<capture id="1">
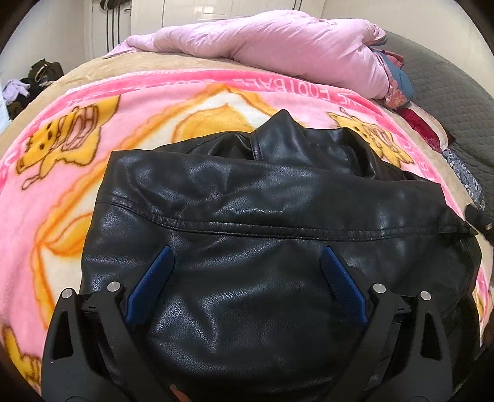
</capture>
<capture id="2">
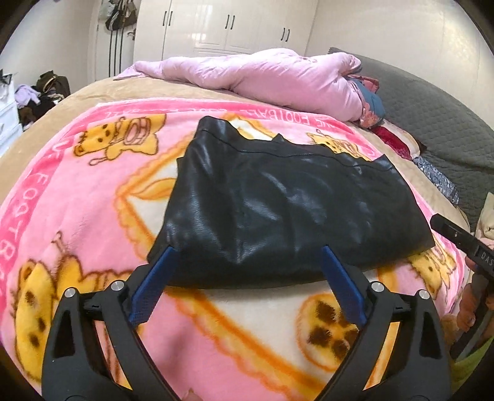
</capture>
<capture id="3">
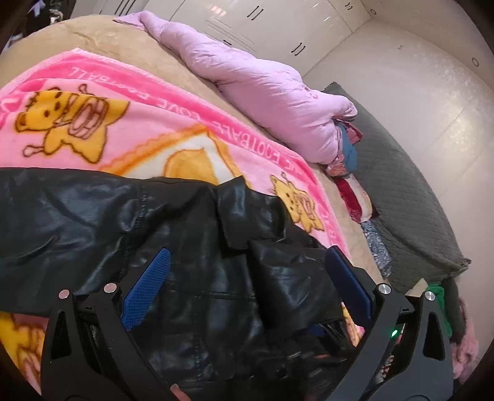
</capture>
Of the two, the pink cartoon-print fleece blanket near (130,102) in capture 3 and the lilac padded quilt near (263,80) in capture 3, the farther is the lilac padded quilt.
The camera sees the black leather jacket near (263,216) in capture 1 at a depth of 12 cm.
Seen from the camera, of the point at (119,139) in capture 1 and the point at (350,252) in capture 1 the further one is the point at (119,139) in capture 1.
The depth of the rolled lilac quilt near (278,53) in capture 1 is 51 cm.
